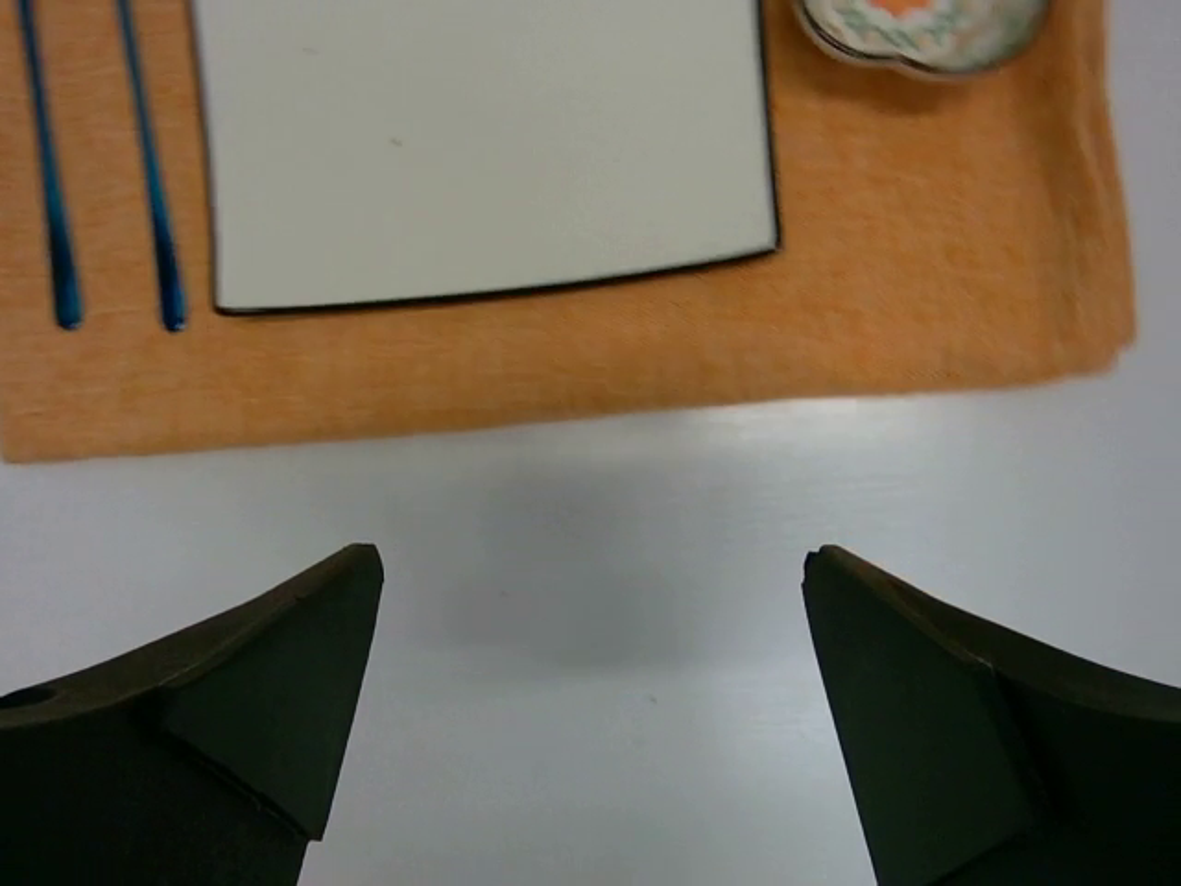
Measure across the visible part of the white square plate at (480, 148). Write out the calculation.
Physical span ≈ 21.5 cm
Opposite edges: (206, 158), (766, 117)
Apparent span = √((766 − 206)² + (158 − 117)²) = 561 px
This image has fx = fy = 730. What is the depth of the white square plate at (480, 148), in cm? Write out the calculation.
Depth = focal length × physical span ÷ apparent span = 730 × 21.5 ÷ 561 = 28.0 cm
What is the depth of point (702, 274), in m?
0.27
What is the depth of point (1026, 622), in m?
0.29
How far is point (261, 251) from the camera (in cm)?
27.6
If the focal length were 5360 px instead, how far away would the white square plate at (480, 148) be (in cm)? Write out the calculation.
Depth = focal length × physical span ÷ apparent span = 5360 × 21.5 ÷ 561 = 205.4 cm
